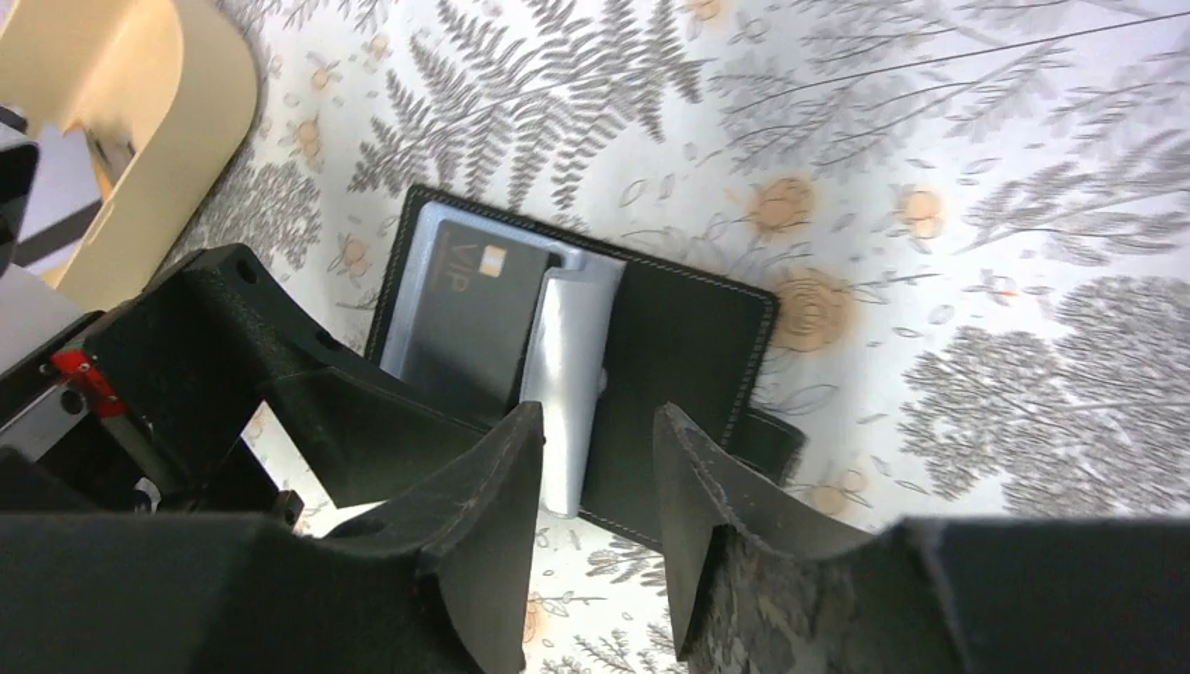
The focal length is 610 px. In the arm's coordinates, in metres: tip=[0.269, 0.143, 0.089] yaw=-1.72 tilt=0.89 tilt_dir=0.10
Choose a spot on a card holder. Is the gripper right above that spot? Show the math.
Card holder: pixel (692, 319)
Going straight down, the gripper lands at: (663, 388)
Offset right in the image ~ 0.011 m
Offset up in the image ~ 0.026 m
Image right, in the arm's axes = (cos(yaw), sin(yaw)) = (cos(-1.72), sin(-1.72)) = (-0.149, -0.989)
Image up, in the arm's axes = (-sin(yaw), cos(yaw)) = (0.989, -0.149)
Move = offset right * image right + offset up * image up = 0.011 * (-0.149, -0.989) + 0.026 * (0.989, -0.149) = (0.024, -0.015) m
New position = tip + move = (0.269, 0.143) + (0.024, -0.015) = (0.293, 0.128) m
Length of the move = sqrt(0.024**2 + (-0.015)**2) = 0.028 m
Lined up (within 0.02 m)? 0.028 >= 0.02, so no
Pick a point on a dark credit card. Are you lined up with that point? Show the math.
Dark credit card: pixel (477, 308)
Going straight down, the gripper lands at: (663, 388)
Offset right in the image ~ -0.079 m
Offset up in the image ~ 0.032 m
Image right, in the arm's axes = (cos(yaw), sin(yaw)) = (cos(-1.72), sin(-1.72)) = (-0.149, -0.989)
Image up, in the arm's axes = (-sin(yaw), cos(yaw)) = (0.989, -0.149)
Move = offset right * image right + offset up * image up = -0.079 * (-0.149, -0.989) + 0.032 * (0.989, -0.149) = (0.043, 0.073) m
New position = tip + move = (0.269, 0.143) + (0.043, 0.073) = (0.312, 0.216) m
Length of the move = sqrt(0.043**2 + 0.073**2) = 0.085 m
Lined up (within 0.02 m)? 0.085 >= 0.02, so no
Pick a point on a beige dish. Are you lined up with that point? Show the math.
Beige dish: pixel (134, 69)
Going straight down, the gripper lands at: (663, 388)
Offset right in the image ~ -0.262 m
Offset up in the image ~ 0.152 m
Image right, in the arm's axes = (cos(yaw), sin(yaw)) = (cos(-1.72), sin(-1.72)) = (-0.149, -0.989)
Image up, in the arm's axes = (-sin(yaw), cos(yaw)) = (0.989, -0.149)
Move = offset right * image right + offset up * image up = -0.262 * (-0.149, -0.989) + 0.152 * (0.989, -0.149) = (0.189, 0.236) m
New position = tip + move = (0.269, 0.143) + (0.189, 0.236) = (0.458, 0.379) m
Length of the move = sqrt(0.189**2 + 0.236**2) = 0.302 m
Lined up (within 0.02 m)? 0.302 >= 0.02, so no
